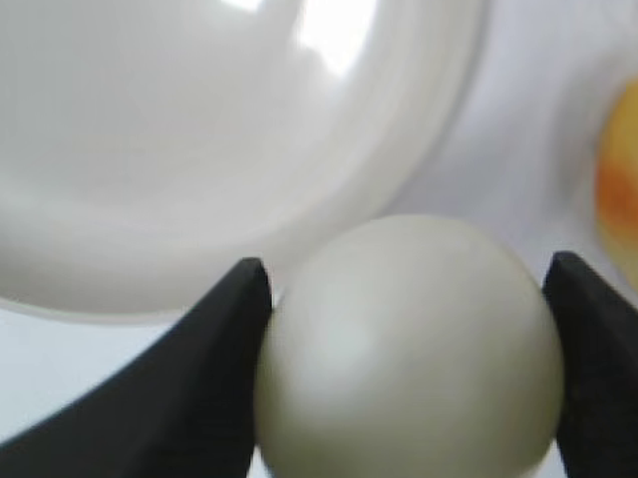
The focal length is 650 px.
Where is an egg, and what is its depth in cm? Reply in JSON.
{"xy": [410, 370], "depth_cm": 9.0}
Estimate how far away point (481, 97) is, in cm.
20.2
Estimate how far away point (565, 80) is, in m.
0.199
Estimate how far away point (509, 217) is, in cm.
21.1
